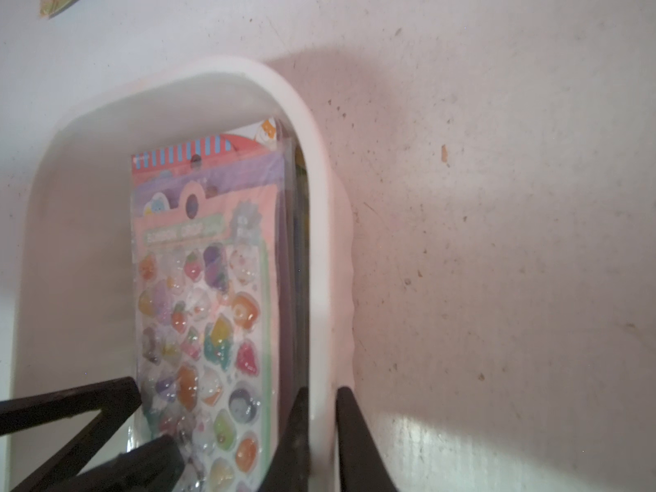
- Between point [555, 117] and point [404, 25], what's closest to the camera?
- Point [555, 117].
- Say the depth of point [554, 343].
- Approximately 106 millimeters.
- What's the z-distance of point [424, 453] from the camera?
- Approximately 121 millimeters.
- Tell me how far it is between point [358, 93] and the box near [72, 256].
- Approximately 174 millimeters.
- Which of the two, the box near [72, 256] or point [619, 459], is further from the camera?
- The box near [72, 256].
- distance from camera to point [358, 93]?
- Approximately 141 millimeters.
- Judging from the image, how far is point [554, 343] from point [555, 117]?
- Approximately 83 millimeters.
- how about point [611, 200], is it farther than 230 millimeters from the camera
(Y/N)
- N.
